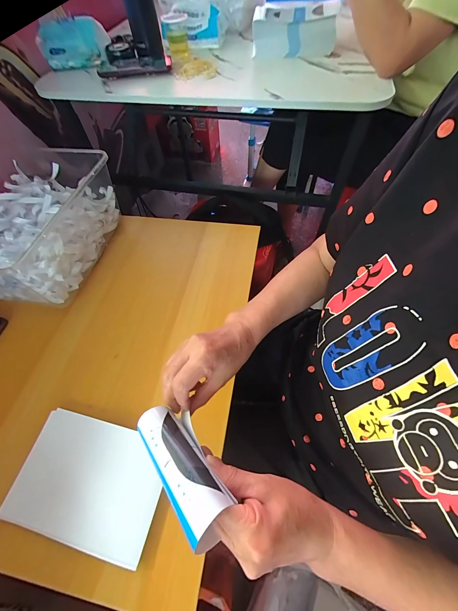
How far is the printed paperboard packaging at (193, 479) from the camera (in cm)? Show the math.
Edges: (154, 407), (217, 543)
Actual size ≈ 13.9 cm
Size in the image = sqrt((217 - 154)^2 + (543 - 407)^2) = 150 px
Focal length ≈ 250 px
Depth = focal length * actual size / size in the image = 250 * 13.9 / 150 = 23.2 cm
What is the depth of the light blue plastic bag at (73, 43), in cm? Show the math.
Edges: (36, 42), (110, 42)
Actual size ≈ 15.8 cm
Size in the image = 110 - 36 = 74 px
Depth = focal length * actual size / size in the image = 250 * 15.8 / 74 = 53.4 cm
